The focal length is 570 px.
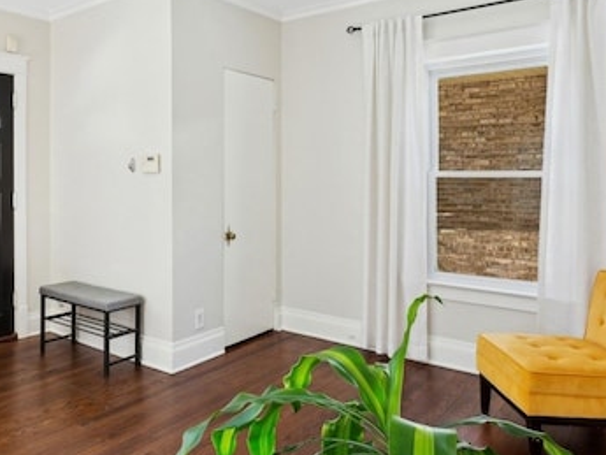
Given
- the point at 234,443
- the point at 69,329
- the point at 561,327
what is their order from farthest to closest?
the point at 69,329, the point at 561,327, the point at 234,443

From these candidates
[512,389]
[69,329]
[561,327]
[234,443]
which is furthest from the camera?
[69,329]

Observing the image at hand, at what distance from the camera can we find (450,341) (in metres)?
4.24

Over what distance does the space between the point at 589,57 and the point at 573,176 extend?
70 centimetres

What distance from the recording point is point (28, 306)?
437 cm

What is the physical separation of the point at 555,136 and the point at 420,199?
0.90 m

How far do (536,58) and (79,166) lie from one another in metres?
3.32

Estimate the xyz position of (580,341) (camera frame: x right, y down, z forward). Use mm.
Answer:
(1433, 588, 3380)

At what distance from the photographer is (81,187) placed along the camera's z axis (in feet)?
14.1

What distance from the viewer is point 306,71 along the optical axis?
468cm

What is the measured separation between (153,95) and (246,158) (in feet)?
3.18

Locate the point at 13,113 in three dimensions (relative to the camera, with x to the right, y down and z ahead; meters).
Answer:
(-2.29, -0.90, 4.15)

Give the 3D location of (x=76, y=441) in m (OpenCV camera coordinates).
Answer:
(-1.13, 1.06, 2.77)

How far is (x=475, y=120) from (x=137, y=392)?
2900 millimetres

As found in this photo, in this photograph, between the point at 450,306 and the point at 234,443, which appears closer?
the point at 234,443

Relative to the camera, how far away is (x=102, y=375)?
367 cm

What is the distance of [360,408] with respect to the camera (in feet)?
3.71

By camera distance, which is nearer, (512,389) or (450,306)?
(512,389)

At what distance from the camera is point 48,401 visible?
3.20 m

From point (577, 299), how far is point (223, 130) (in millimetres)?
2469

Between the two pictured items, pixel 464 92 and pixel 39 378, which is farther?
pixel 464 92

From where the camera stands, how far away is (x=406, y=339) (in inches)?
40.9

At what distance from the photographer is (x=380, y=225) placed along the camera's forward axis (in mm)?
4264
